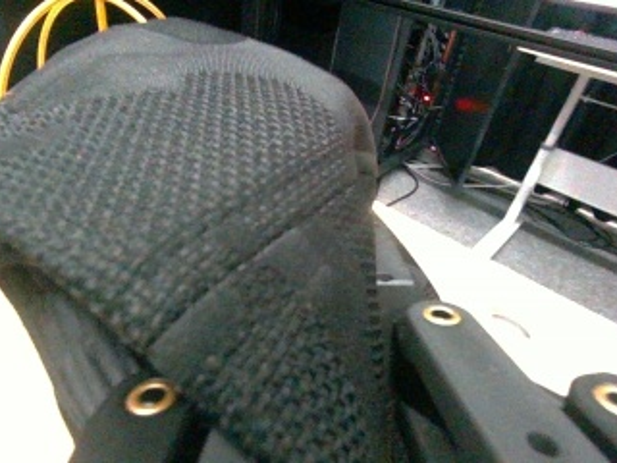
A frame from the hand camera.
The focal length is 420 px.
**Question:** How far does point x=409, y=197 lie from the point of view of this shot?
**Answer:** 1.89 m

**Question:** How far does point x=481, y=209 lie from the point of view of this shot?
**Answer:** 1.90 m

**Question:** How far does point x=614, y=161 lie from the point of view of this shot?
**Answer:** 1.65 m

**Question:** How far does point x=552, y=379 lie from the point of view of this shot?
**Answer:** 0.39 m

